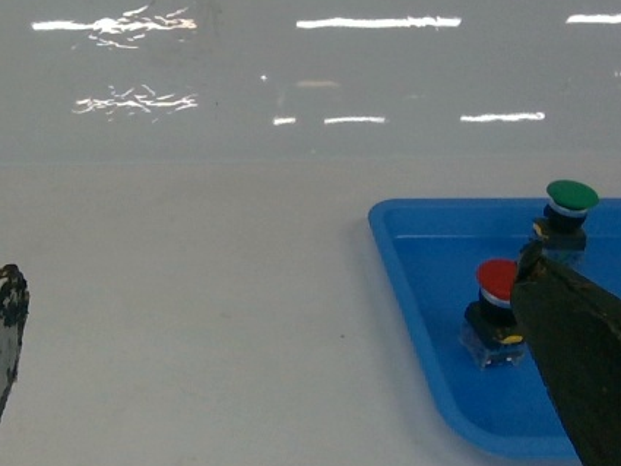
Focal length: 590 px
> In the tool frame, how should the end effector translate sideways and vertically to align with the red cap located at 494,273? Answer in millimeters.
173 mm right, then 203 mm down
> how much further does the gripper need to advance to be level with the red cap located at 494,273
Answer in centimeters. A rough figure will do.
22 cm
